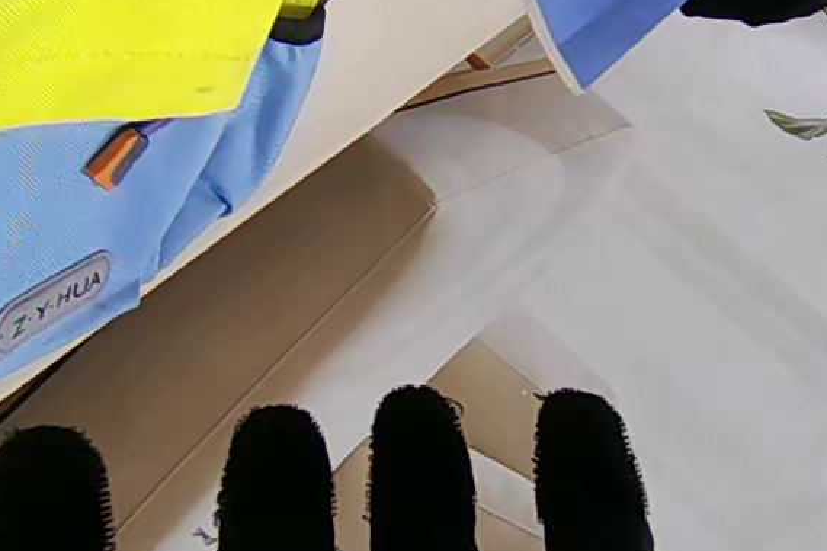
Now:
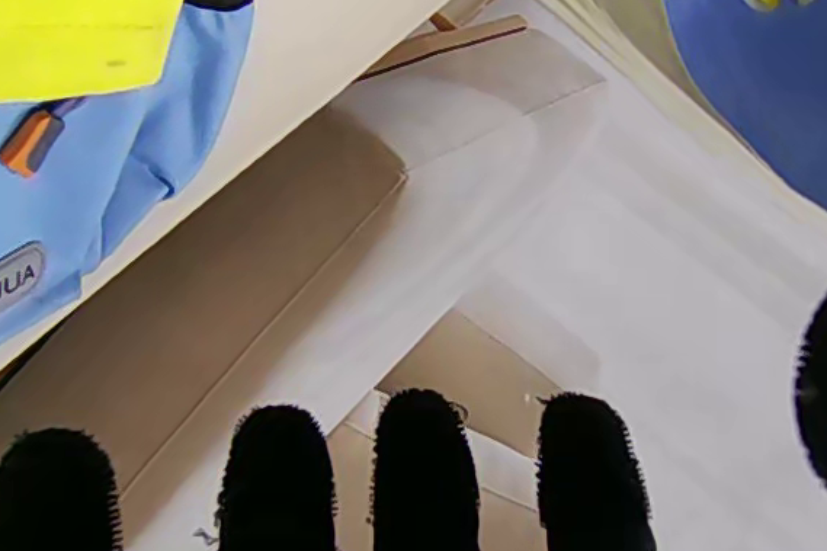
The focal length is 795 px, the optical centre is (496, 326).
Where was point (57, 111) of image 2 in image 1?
[144, 130]
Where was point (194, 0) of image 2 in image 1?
[275, 34]
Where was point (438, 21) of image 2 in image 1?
[473, 60]
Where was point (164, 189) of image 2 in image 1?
[222, 207]
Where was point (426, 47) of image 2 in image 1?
[462, 83]
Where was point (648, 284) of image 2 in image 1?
[666, 325]
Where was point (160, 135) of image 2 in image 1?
[225, 157]
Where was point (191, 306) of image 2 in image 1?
[223, 321]
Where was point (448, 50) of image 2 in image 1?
[482, 87]
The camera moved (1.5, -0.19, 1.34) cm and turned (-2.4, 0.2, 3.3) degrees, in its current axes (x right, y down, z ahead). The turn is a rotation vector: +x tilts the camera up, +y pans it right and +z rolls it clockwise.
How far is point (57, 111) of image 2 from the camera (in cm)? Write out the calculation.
In image 1: (144, 130)
Lens distortion: small
With the camera's turn undone = (144, 130) rotated by (2.4, -0.2, -3.3) degrees = (125, 115)
Shift in x = 125 − 57 = 68 px
Pixels from centre = 125 − 496 = -371 px
Depth = (focal length × move right − pixels from centre × move ahead) ÷ shift = (795 × 1.5 − (-371) × 1.34) ÷ 68 = (1192.5 − (-497.14)) ÷ 68 = 1689.64 ÷ 68 = 24.8 cm
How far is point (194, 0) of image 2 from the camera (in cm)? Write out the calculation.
In image 1: (275, 34)
Lens distortion: small
With the camera's turn undone = (275, 34) rotated by (2.4, -0.2, -3.3) degrees = (251, 9)
Shift in x = 251 − 194 = 57 px
Pixels from centre = 251 − 496 = -245 px
Depth = (focal length × move right − pixels from centre × move ahead) ÷ shift = (795 × 1.5 − (-245) × 1.34) ÷ 57 = (1192.5 − (-328.3)) ÷ 57 = 1520.8 ÷ 57 = 26.7 cm
